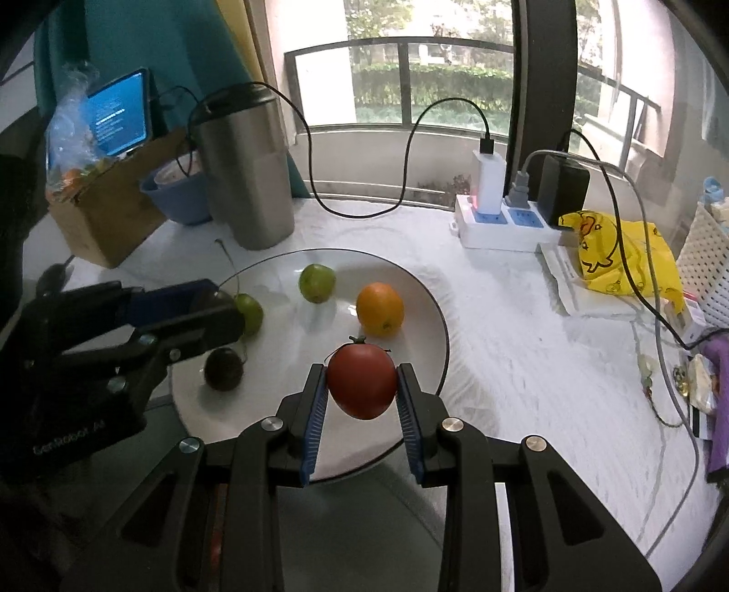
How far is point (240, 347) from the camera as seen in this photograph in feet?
0.625

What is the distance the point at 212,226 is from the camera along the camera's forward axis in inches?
13.30

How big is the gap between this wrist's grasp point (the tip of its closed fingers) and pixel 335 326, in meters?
0.074

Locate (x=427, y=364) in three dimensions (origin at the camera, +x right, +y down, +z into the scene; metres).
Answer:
(0.038, 0.037, 0.151)

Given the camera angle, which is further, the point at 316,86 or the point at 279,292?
the point at 316,86

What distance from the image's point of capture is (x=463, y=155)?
4.791 feet

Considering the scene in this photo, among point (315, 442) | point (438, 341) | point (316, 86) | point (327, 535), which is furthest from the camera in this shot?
point (316, 86)

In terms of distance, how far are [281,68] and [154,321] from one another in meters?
2.035

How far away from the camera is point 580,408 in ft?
0.432

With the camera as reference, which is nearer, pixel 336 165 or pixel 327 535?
pixel 327 535

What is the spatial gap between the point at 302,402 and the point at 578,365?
189mm

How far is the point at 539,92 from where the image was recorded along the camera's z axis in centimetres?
20.6

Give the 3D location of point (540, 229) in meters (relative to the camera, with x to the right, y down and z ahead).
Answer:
(0.177, -0.067, 0.229)

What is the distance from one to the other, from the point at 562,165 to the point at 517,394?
0.208 metres

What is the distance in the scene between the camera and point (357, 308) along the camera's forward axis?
0.607 feet

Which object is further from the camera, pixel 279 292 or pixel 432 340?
pixel 279 292

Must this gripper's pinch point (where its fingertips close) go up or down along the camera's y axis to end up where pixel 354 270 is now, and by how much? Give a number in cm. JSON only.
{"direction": "up", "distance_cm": 5.7}

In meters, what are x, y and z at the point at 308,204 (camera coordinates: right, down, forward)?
(-0.068, -0.121, 0.350)

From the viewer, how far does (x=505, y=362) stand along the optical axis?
6.61 inches

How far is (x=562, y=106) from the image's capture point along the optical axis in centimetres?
20.4

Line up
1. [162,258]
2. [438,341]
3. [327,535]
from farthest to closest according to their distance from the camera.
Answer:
[162,258], [438,341], [327,535]

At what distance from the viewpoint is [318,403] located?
3.72 inches

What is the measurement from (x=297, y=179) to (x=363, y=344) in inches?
11.98

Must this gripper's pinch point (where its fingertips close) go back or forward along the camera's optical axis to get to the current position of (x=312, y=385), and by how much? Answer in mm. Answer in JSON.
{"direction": "back", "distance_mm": 28}

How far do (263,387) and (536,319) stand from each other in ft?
0.676

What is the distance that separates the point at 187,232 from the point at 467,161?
1.622m

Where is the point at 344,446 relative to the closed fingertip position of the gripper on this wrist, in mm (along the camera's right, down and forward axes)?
(-10, 42, 3)
